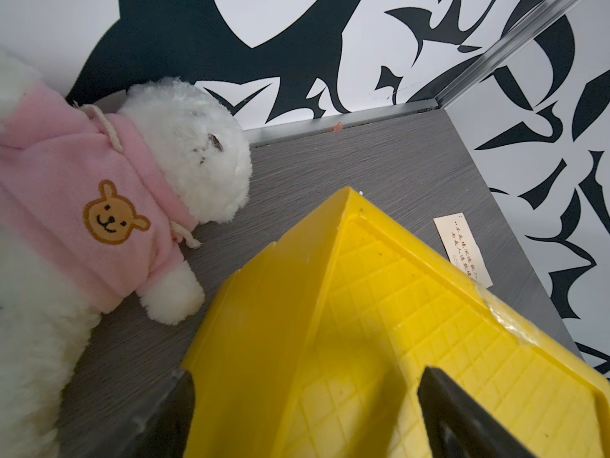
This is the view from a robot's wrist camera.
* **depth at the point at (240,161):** 25.3 cm
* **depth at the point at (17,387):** 15.7 cm
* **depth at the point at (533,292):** 61.7 cm
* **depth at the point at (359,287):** 10.3 cm
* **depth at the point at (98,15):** 18.7 cm
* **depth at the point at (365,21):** 34.1 cm
